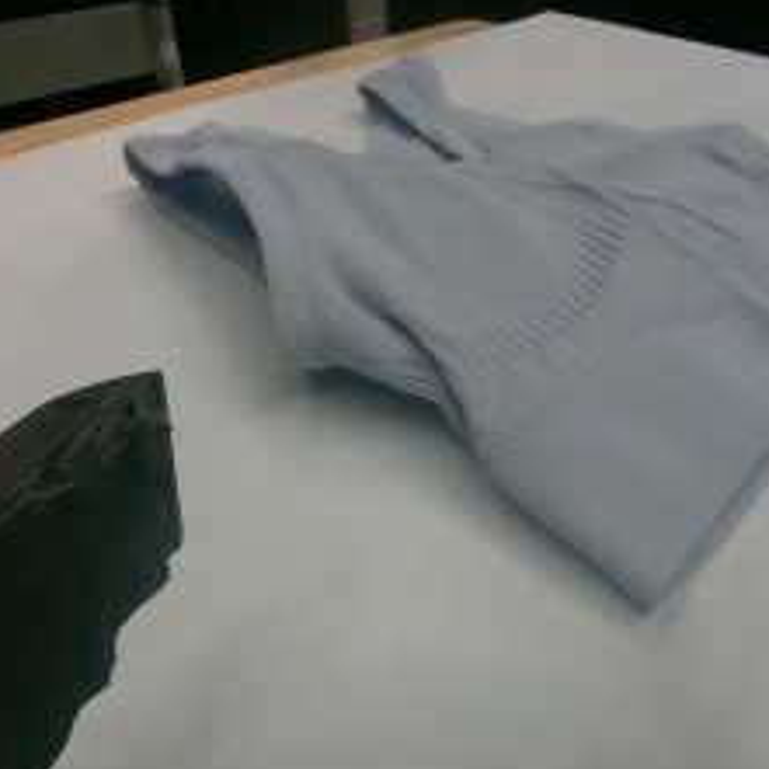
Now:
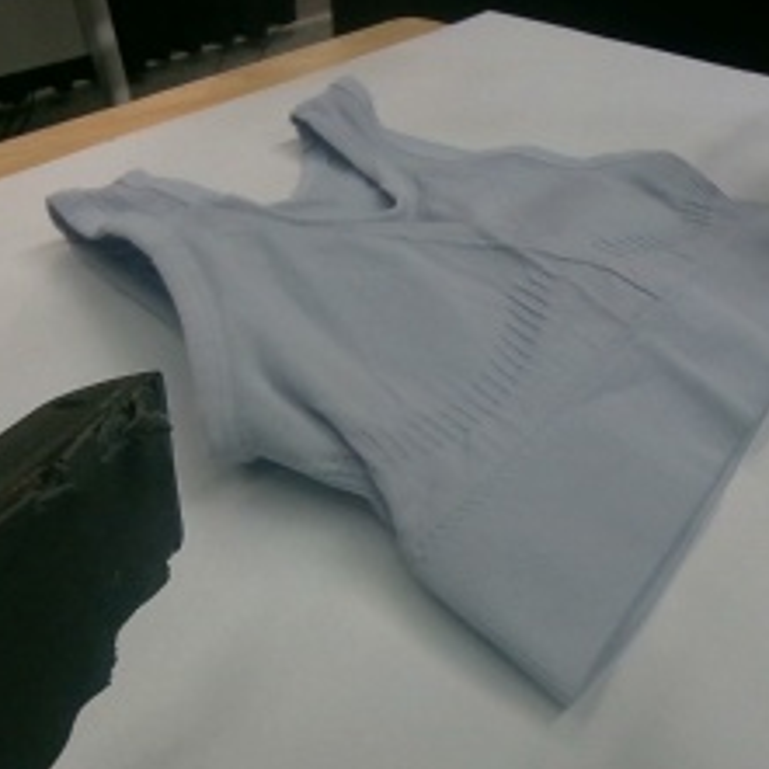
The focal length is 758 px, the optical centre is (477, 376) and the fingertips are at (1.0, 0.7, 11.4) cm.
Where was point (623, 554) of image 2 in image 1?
[704, 470]
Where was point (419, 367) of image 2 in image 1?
[493, 287]
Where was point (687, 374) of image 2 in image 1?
[765, 309]
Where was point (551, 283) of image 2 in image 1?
[625, 219]
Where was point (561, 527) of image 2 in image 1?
[640, 439]
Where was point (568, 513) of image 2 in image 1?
[647, 428]
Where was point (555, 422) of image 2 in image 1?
[631, 346]
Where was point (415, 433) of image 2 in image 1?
[490, 343]
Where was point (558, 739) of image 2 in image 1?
[641, 642]
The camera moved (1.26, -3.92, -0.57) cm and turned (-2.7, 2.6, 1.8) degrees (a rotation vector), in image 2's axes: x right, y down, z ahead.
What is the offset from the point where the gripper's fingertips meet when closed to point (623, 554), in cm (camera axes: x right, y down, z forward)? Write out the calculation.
Same point in image 1: (704, 470)
Lens distortion: small
With the camera's turn undone = (704, 470) rotated by (2.7, -2.6, -1.8) degrees = (668, 426)
Shift in y = 426 - 554 = -128 px
Pixels from centre = 426 - 376 = 50 px
Depth = (focal length × move down - pixels from centre × move ahead) / shift = (758 × (-3.92) - 50 × (-0.57)) / (-128) = (-2971.36 - (-28.5)) / (-128) = -2942.86 / (-128) = 23.0 cm
Right of the camera = (x - centre x) × depth / focal length = (623 - 477) × 23.0 / 758 = 4.4 cm
Down from the camera = (y - centre y) × depth / focal length = (554 - 376) × 23.0 / 758 = 5.4 cm
Offset = (right, down, depth) - fingertips = (4.4, 5.4, 23.0) - (1.0, 0.7, 11.4) = (3.4, 4.7, 11.6) cm
Is that point where the fingertips would close? no
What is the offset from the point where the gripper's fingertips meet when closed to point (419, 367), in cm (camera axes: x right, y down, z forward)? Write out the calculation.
Same point in image 1: (493, 287)
Lens distortion: small
With the camera's turn undone = (493, 287) rotated by (2.7, -2.6, -1.8) degrees = (455, 251)
Shift in y = 251 - 367 = -116 px
Pixels from centre = 251 - 376 = -125 px
Depth = (focal length × move down - pixels from centre × move ahead) / shift = (758 × (-3.92) - (-125) × (-0.57)) / (-116) = (-2971.36 - 71.25) / (-116) = -3042.61 / (-116) = 26.2 cm
Right of the camera = (x - centre x) × depth / focal length = (419 - 477) × 26.2 / 758 = -2.0 cm
Down from the camera = (y - centre y) × depth / focal length = (367 - 376) × 26.2 / 758 = -0.3 cm
Offset = (right, down, depth) - fingertips = (-2.0, -0.3, 26.2) - (1.0, 0.7, 11.4) = (-3.0, -1.0, 14.8) cm
Is that point where the fingertips would close? no
